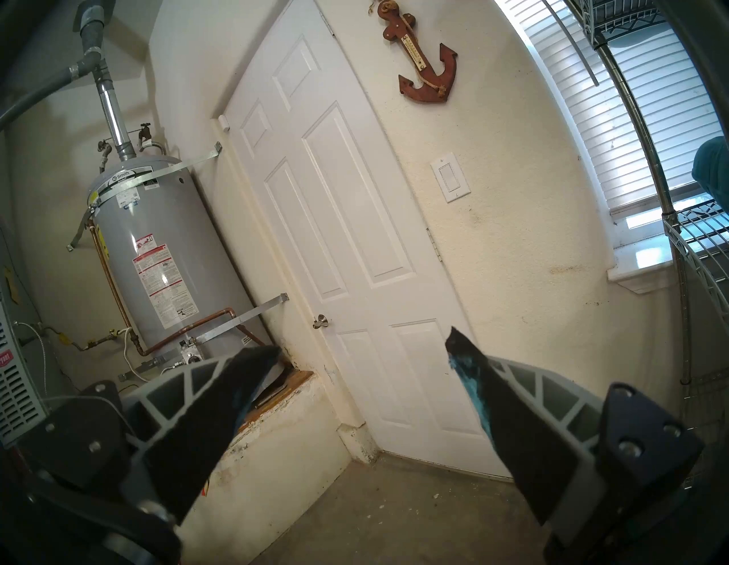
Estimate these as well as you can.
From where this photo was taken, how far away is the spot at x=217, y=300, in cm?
I'd say 140.1 cm.
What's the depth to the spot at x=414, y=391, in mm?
Around 1143 mm.
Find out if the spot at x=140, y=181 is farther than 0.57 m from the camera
Yes
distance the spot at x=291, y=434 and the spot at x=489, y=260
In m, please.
Roughly 1.273 m.
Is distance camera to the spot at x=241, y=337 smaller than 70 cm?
No
